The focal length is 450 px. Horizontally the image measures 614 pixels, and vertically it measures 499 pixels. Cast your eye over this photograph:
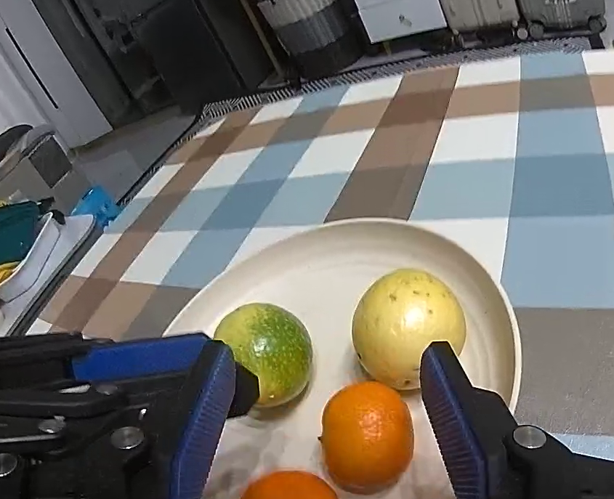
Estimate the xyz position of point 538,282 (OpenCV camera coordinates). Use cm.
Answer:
(13.7, 2.0, 24.0)

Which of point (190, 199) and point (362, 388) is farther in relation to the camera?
point (190, 199)

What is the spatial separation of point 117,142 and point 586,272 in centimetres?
397.9

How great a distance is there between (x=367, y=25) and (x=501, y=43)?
2.331 ft

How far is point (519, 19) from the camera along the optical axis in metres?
1.809

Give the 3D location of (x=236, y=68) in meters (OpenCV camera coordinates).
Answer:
(-0.459, -1.154, 2.671)

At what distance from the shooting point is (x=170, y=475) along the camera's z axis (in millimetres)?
72

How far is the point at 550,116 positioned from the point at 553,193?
11.5 centimetres

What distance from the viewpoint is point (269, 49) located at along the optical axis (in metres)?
2.640

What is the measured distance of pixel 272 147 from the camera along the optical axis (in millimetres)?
538

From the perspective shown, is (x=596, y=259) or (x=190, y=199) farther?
(x=190, y=199)

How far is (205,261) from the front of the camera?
16.23 inches

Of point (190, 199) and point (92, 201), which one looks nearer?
point (190, 199)

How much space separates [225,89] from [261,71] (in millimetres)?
267

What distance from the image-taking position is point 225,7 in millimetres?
2529

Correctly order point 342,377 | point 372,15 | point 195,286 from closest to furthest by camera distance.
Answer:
point 342,377 → point 195,286 → point 372,15

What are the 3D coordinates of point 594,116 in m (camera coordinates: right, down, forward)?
(0.254, -0.118, 0.323)

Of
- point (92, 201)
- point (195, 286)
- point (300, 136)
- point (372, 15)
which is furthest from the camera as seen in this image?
point (372, 15)

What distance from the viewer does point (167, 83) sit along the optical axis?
3025 millimetres

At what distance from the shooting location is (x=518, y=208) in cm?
29.2

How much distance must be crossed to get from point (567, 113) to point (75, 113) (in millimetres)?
4357

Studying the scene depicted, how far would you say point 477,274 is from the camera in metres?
0.230

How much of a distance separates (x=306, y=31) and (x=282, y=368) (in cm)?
238.1
